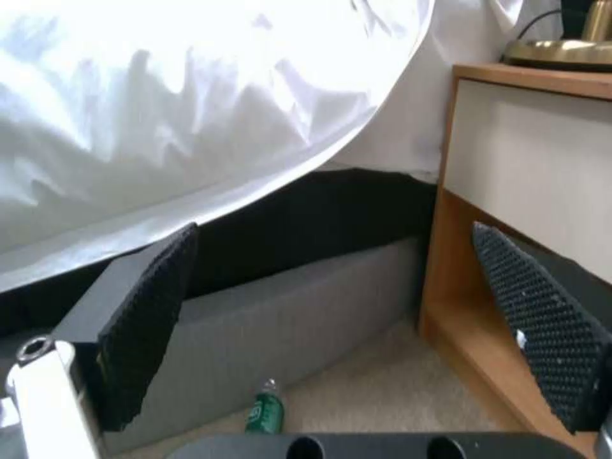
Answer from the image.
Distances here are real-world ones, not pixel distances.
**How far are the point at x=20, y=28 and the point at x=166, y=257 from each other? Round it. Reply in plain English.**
Straight-line distance, the point at x=20, y=28 to the point at x=166, y=257: 36 cm.

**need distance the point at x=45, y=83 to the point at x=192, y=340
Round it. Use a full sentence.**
The distance of the point at x=45, y=83 from the point at x=192, y=340 is about 32 cm.

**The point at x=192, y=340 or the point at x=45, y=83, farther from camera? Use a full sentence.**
Ranking the point at x=192, y=340 and the point at x=45, y=83 by depth, the farther comes out as the point at x=192, y=340.

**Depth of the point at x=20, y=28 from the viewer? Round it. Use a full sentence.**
The depth of the point at x=20, y=28 is 31 cm.

